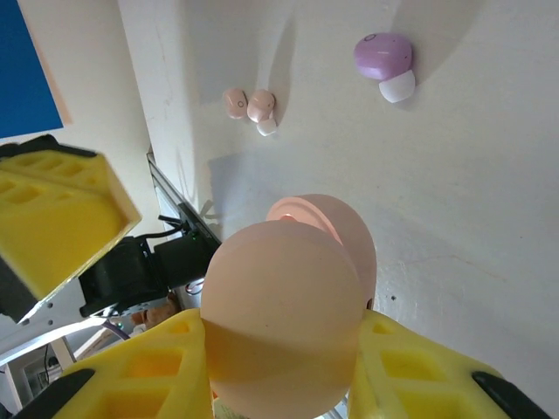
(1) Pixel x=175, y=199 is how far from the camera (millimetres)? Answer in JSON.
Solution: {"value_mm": 571}
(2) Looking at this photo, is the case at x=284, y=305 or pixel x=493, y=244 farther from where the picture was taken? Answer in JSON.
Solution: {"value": "pixel x=493, y=244"}
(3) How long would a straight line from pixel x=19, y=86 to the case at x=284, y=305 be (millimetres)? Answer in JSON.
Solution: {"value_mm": 645}
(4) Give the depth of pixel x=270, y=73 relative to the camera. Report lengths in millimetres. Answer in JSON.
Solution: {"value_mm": 205}
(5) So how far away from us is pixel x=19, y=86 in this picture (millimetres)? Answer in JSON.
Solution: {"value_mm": 532}
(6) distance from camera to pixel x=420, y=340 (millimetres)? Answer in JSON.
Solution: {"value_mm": 74}
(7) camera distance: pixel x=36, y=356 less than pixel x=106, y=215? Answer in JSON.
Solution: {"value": false}
